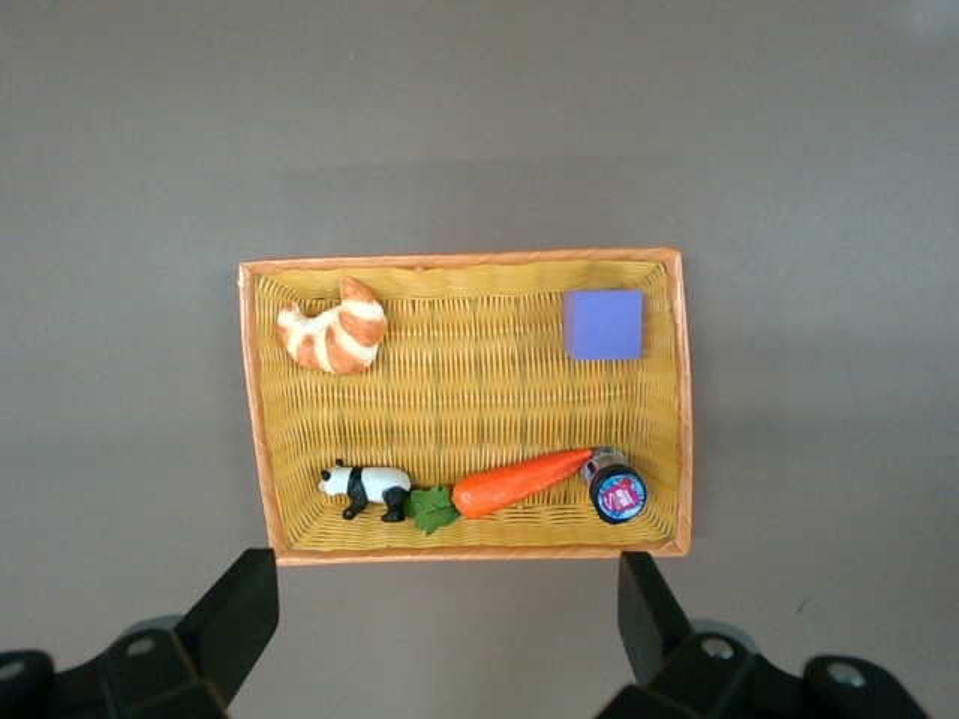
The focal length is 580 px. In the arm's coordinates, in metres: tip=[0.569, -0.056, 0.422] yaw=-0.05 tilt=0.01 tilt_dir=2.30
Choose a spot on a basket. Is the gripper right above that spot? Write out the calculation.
Basket: at (471, 388)
Going straight down, the gripper lands at: (478, 395)
Error right in the image ≈ -0.007 m
Error up in the image ≈ 0.007 m
Image right, in the arm's axes = (cos(yaw), sin(yaw)) = (cos(-0.05), sin(-0.05)) = (0.999, -0.050)
Image up, in the arm's axes = (-sin(yaw), cos(yaw)) = (0.050, 0.999)
Move = error right * image right + error up * image up = -0.007 * (0.999, -0.050) + 0.007 * (0.050, 0.999) = (-0.007, 0.007) m
Goal = tip + move = (0.569, -0.056) + (-0.007, 0.007) = (0.562, -0.049) m
Length of the move = sqrt((-0.007)^2 + 0.007^2) = 0.010 m
Lined up (within 0.02 m)? 0.010 < 0.02, so yes
